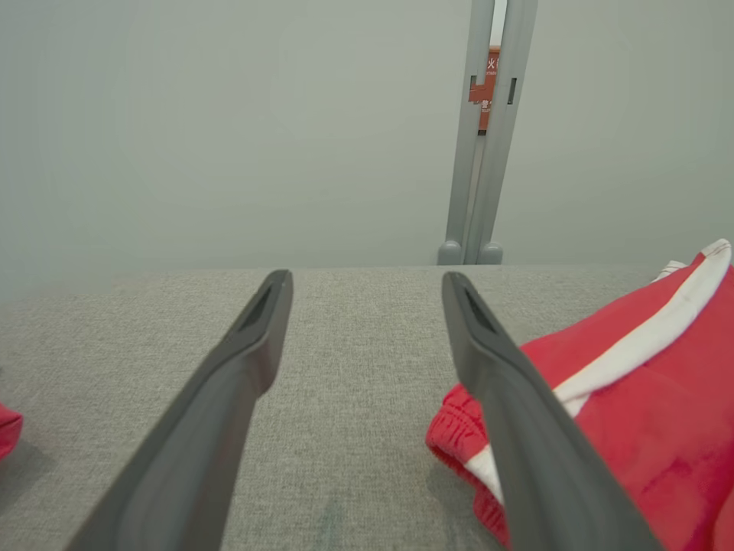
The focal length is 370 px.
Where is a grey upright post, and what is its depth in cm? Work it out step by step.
Pixel: (487, 169)
Endpoints: (458, 128), (512, 135)
Size in pixels = √((512 − 458)² + (135 − 128)²) = 54 px
Real size ≈ 8.2 cm
Distance from the camera = focal length × real size ÷ size in pixels = 370 × 8.2 ÷ 54 = 56.2 cm
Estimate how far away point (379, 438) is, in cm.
18.1
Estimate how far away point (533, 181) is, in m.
0.59
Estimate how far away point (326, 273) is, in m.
0.33
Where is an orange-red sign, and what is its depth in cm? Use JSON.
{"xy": [484, 88], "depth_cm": 53.2}
